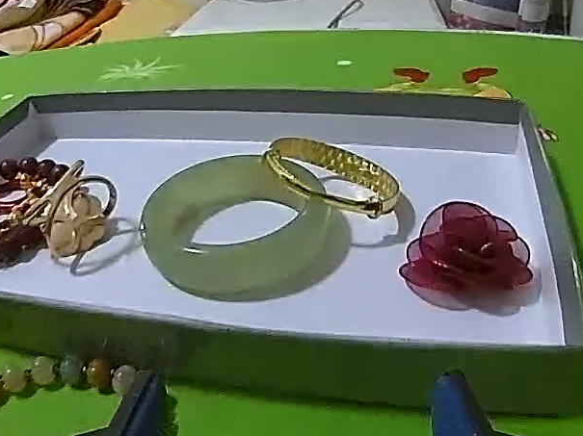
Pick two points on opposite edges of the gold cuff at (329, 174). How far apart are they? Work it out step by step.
Physical size ≈ 6.0 cm
Endpoints: (264, 153), (399, 197)
Apparent size = sqrt((399 - 264)^2 + (197 - 153)^2) = 142 px
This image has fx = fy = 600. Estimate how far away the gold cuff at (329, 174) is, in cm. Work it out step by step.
Distance from the camera = focal length * physical size / apparent size = 600 * 6.0 / 142 = 25.4 cm
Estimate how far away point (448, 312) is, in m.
0.21
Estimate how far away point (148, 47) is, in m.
0.50
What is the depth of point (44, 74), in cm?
47.4
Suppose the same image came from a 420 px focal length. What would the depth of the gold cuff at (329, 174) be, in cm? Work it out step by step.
Distance from the camera = focal length * physical size / apparent size = 420 * 6.0 / 142 = 17.7 cm
